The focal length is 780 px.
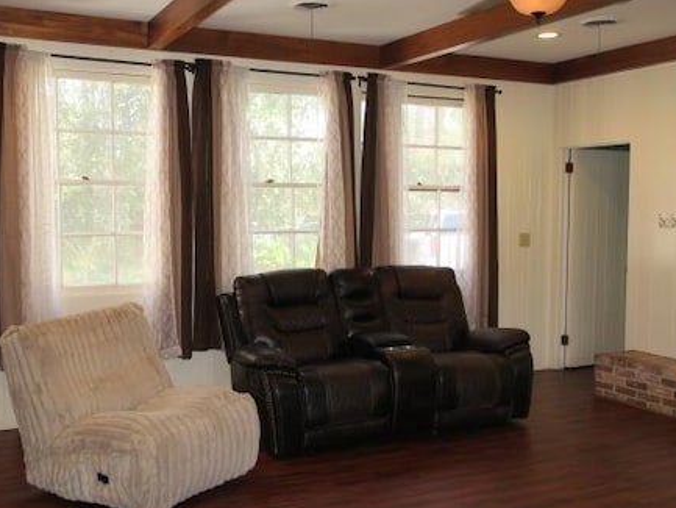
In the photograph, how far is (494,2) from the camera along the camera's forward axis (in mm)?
3344

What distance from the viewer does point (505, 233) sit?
21.4 feet

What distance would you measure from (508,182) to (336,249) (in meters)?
1.76

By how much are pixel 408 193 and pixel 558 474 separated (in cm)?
259

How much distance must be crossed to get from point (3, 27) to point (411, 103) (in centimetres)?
295

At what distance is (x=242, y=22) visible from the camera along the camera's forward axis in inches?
199

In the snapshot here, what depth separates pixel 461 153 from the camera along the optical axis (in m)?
6.28

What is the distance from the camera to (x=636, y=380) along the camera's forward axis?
18.1 feet

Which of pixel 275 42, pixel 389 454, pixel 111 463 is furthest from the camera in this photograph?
pixel 275 42

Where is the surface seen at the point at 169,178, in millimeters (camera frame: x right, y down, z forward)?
(-1098, -488, 5047)

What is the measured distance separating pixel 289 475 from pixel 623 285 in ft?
13.7

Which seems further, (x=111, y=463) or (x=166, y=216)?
(x=166, y=216)

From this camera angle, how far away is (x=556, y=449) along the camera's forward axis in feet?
15.0

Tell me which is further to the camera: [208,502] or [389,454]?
[389,454]

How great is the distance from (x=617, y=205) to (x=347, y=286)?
9.70 ft

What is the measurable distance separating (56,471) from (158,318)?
5.35ft

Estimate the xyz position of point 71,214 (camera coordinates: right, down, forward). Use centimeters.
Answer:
(-171, -25, 495)

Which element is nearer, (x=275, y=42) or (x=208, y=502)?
(x=208, y=502)

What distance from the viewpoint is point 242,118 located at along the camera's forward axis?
531cm

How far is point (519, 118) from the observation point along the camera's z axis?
6546mm

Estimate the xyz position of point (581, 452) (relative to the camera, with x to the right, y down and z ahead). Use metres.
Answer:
(1.40, 1.14, 4.51)

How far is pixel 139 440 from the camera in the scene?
335cm

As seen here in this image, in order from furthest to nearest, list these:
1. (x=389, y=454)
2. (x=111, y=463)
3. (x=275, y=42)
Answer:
1. (x=275, y=42)
2. (x=389, y=454)
3. (x=111, y=463)
